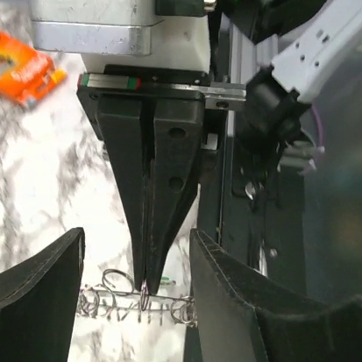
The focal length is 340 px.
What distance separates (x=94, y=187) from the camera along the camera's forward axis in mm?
512

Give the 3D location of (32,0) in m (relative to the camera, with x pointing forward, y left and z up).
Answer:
(0.104, 0.046, 0.056)

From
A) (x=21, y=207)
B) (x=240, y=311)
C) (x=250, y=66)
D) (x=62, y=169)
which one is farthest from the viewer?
(x=250, y=66)

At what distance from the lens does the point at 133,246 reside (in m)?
0.199

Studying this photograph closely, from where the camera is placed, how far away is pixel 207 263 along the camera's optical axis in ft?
0.337

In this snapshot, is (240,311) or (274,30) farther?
(274,30)

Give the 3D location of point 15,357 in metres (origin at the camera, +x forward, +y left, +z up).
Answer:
(0.069, 0.035, -0.038)

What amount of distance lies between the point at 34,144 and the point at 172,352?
1.212 feet

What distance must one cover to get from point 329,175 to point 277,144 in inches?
4.68

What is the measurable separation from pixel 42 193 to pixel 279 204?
1.178 ft

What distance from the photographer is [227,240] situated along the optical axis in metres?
0.505

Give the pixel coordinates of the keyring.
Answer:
[144,299]

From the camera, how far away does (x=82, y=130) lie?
1.817ft

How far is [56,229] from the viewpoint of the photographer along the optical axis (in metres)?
0.475

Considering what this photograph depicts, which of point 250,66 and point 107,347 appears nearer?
point 107,347

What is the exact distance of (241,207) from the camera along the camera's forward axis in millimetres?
530

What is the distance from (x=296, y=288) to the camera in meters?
0.485

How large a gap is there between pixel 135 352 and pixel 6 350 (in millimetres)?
399
